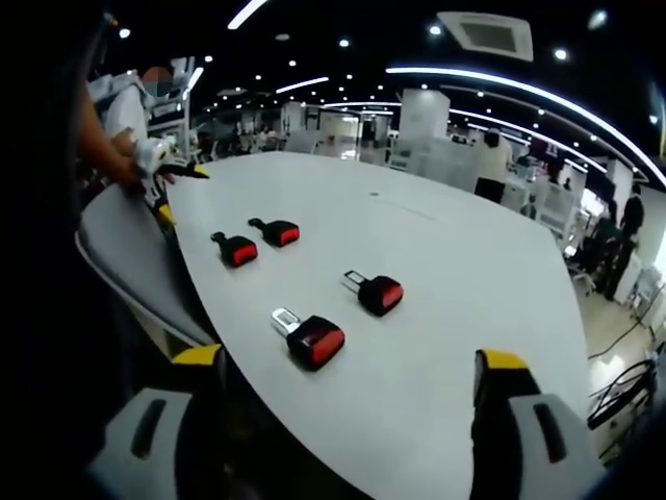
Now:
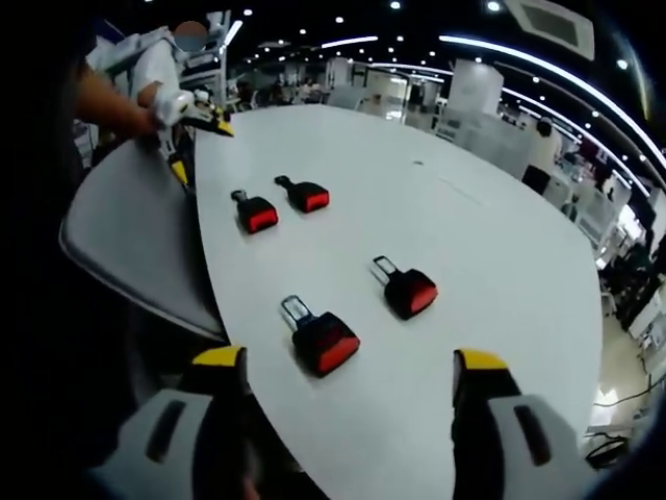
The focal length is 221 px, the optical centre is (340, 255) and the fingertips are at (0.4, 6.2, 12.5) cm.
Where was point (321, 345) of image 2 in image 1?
[312, 340]
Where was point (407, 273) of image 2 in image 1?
[374, 280]
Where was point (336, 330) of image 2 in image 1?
[322, 327]
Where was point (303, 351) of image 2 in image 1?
[296, 351]
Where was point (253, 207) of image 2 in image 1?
[233, 245]
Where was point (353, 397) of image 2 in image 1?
[345, 387]
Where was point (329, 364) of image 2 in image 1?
[321, 356]
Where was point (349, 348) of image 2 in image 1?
[335, 341]
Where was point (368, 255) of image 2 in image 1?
[339, 272]
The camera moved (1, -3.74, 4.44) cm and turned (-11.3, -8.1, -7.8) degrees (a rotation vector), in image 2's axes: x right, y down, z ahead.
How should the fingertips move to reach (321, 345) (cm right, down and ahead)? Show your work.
Same point in image 1: (312, 340)
Lens distortion: small
With the camera's turn undone = (312, 340) rotated by (11.3, 8.1, 7.8) degrees = (336, 290)
Parallax in y = 290 − 345 = -55 px
Pixels from centre = 290 − 255 = 35 px
Depth = (focal length × move down − pixels from centre × move ahead) / parallax = (221 × (-3.74) − 35 × 4.44) / (-55) = (-826.54 − 155.4) / (-55) = -981.94 / (-55) = 17.9 cm
Right of the camera ≈ -1.6 cm
Down from the camera ≈ 7.8 cm
From the fingertips = (right, down, depth) − fingertips = (-1.6, 7.8, 17.9) − (0.4, 6.2, 12.5) = (-2.0, 1.6, 5.4) cm
Between the fingers? no
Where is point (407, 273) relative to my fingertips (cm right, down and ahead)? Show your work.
Same point in image 1: (374, 280)
Lens distortion: small
With the camera's turn undone = (374, 280) rotated by (11.3, 8.1, 7.8) degrees = (406, 243)
Parallax in y = 243 − 273 = -30 px
Pixels from centre = 243 − 255 = -12 px
Depth = (focal length × move down − pixels from centre × move ahead) / parallax = (221 × (-3.74) − (-12) × 4.44) / (-30) = (-826.54 − (-53.28)) / (-30) = -773.26 / (-30) = 25.8 cm
Right of the camera ≈ 8.2 cm
Down from the camera ≈ 2.2 cm
From the fingertips = (right, down, depth) − fingertips = (8.2, 2.2, 25.8) − (0.4, 6.2, 12.5) = (7.8, -4.0, 13.3) cm
Between the fingers? no
